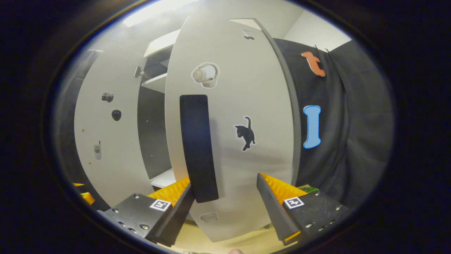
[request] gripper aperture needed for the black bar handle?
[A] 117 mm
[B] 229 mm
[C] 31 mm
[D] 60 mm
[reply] [C]
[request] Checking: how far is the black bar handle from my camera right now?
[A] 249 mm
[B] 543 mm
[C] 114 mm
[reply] [C]
